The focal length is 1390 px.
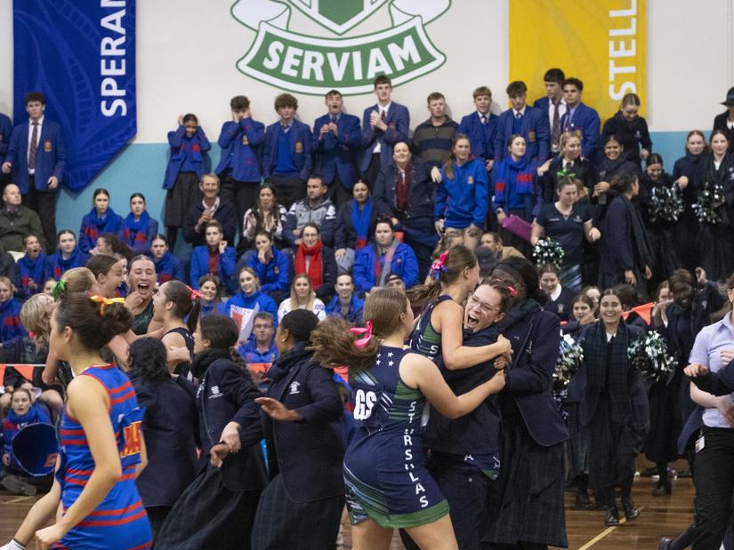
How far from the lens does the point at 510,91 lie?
1662 centimetres

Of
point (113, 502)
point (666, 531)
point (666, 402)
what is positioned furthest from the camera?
point (666, 402)

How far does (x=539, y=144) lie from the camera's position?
16.4m

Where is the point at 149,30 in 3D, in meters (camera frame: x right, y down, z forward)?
(-2.99, -3.37, 19.12)

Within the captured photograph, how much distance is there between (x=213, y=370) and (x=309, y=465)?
2.32 ft

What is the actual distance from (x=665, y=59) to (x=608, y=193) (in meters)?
2.93

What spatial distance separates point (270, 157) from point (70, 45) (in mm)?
3567

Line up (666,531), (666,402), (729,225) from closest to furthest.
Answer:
1. (666,531)
2. (666,402)
3. (729,225)

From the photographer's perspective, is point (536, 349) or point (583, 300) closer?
point (536, 349)

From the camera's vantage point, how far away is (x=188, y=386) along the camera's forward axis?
23.2 ft

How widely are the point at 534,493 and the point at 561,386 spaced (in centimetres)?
333

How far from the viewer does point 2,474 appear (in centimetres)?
1353

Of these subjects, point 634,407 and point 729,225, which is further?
point 729,225

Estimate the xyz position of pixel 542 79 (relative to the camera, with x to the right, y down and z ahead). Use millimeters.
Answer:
(2217, -2476, 17620)

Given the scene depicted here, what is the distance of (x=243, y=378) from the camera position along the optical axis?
22.5 feet

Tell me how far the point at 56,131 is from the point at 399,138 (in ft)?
16.0

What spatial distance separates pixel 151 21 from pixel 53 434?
31.2ft

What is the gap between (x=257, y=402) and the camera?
20.3ft

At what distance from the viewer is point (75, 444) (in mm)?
4729

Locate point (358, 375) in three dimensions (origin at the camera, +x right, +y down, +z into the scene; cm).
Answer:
(-4, 43, 600)

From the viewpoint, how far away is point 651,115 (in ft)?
57.2

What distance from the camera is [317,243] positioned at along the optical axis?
15977 millimetres

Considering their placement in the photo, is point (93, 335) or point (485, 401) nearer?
point (93, 335)
